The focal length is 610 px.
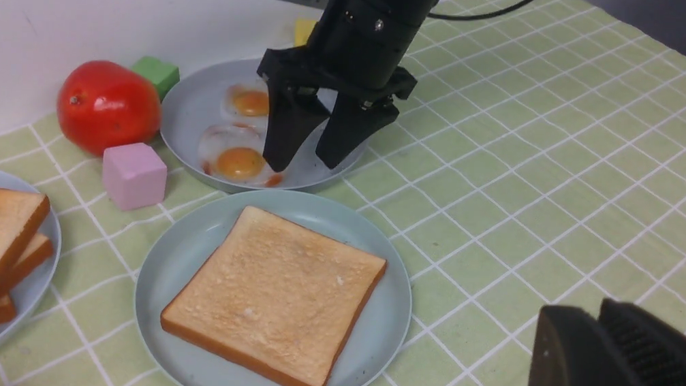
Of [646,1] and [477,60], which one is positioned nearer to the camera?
[477,60]

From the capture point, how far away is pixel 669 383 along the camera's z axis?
9.2 centimetres

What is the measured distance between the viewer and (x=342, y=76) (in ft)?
1.448

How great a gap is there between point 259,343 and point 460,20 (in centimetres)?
55.7

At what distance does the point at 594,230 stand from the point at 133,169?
41.1 cm

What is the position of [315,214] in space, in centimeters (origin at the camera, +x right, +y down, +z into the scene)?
(-2.4, 1.9, 53.2)

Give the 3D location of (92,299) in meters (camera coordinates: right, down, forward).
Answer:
(-0.176, 0.076, 0.439)

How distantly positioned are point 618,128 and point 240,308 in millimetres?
515

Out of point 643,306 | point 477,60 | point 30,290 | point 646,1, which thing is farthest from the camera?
point 646,1

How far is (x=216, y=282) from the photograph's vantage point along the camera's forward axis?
420 millimetres

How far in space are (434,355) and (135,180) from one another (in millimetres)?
266

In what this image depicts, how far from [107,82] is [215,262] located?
0.619 ft

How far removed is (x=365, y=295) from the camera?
1.434 feet

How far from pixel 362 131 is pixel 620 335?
39.7 centimetres

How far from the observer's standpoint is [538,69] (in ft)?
2.600

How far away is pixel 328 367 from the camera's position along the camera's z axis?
1.270 ft

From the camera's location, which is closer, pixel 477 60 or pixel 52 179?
pixel 52 179

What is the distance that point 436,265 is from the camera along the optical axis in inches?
20.10

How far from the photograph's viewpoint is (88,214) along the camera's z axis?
0.500m

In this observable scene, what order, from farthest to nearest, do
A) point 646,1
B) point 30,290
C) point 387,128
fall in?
point 646,1
point 387,128
point 30,290

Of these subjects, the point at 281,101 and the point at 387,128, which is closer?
the point at 281,101

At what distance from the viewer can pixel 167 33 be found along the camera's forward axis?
2.000 feet

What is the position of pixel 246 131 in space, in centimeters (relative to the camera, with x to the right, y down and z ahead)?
(-9.1, -5.9, 58.7)
